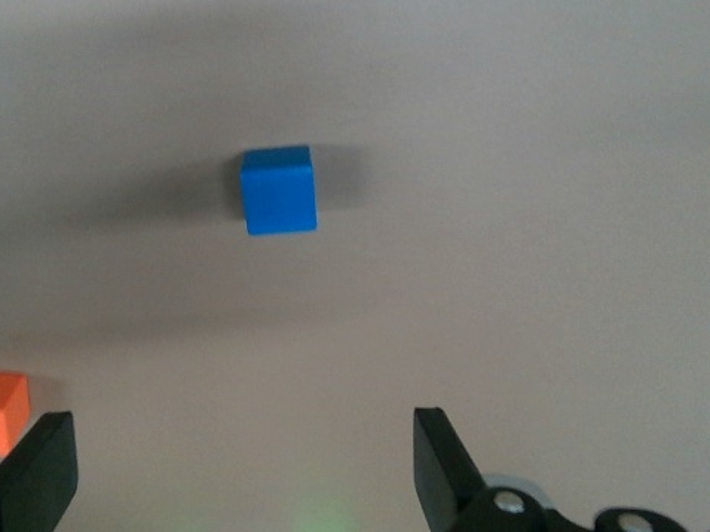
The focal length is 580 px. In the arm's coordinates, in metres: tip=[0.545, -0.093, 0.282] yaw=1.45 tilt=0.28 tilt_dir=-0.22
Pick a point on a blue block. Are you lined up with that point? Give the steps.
Blue block: at (277, 180)
Spot straight below the gripper: (275, 139)
Offset right in the image ≈ 0.003 m
Offset up in the image ≈ -0.016 m
Image right, in the arm's axes = (cos(yaw), sin(yaw)) = (cos(1.45), sin(1.45)) = (0.121, 0.993)
Image up, in the arm's axes = (-sin(yaw), cos(yaw)) = (-0.993, 0.121)
Move = offset right × image right + offset up × image up = 0.003 × (0.121, 0.993) + (-0.016) × (-0.993, 0.121) = (0.016, 0.001) m
Target = tip + move = (0.545, -0.093) + (0.016, 0.001) = (0.561, -0.092) m
Length of the move = √(0.016² + 0.001²) = 0.016 m
Lined up (within 0.02 m)? 0.016 < 0.02, so yes
